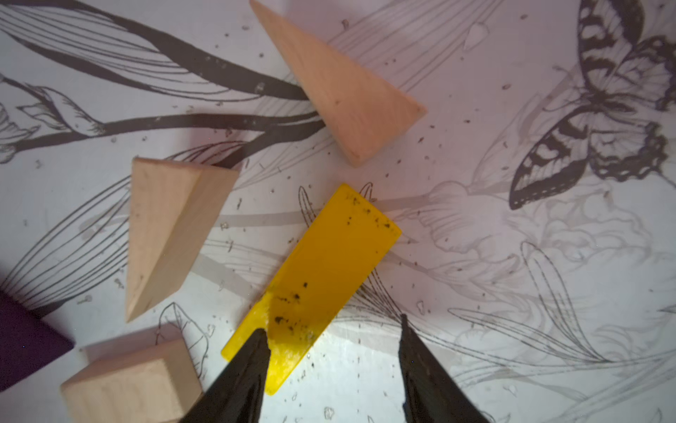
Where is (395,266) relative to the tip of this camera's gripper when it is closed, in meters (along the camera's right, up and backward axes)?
(0.028, 0.025, -0.014)

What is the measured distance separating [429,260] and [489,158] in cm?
4.8

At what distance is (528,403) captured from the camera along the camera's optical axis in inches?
4.38

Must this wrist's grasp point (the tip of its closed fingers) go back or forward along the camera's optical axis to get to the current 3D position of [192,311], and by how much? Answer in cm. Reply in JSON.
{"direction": "forward", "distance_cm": 2.5}

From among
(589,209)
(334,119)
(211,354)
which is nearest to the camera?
(334,119)

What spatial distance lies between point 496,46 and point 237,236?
136 millimetres

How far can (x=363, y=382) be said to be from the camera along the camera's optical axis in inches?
4.61

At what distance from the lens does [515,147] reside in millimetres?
100

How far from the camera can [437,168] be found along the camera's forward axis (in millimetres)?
103

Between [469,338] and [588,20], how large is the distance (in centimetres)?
13.1

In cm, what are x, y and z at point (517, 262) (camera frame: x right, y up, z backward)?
(8.1, -2.3, -10.5)

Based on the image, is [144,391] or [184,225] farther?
[144,391]

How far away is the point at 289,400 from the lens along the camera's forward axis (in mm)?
121

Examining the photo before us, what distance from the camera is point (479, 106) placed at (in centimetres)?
9.9

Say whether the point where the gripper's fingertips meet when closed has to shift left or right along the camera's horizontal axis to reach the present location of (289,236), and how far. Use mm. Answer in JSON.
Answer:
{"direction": "left", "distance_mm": 21}

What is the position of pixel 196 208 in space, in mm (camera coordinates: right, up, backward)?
(-53, 0, -92)

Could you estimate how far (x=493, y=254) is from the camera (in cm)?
10.5

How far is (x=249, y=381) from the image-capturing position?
77 millimetres

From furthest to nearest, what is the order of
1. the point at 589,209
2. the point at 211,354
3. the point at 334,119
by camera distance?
1. the point at 211,354
2. the point at 589,209
3. the point at 334,119

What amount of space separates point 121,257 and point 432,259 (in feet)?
0.503

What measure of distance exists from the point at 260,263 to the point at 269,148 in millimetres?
51

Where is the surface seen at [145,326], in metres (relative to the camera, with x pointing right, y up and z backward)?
(-0.097, -0.058, -0.124)

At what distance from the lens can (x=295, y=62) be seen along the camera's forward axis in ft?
0.250

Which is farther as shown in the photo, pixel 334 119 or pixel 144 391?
pixel 144 391

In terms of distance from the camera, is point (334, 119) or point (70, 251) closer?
point (334, 119)

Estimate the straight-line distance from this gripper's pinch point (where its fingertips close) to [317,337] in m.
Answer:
0.009

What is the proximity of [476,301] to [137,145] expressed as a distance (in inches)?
6.79
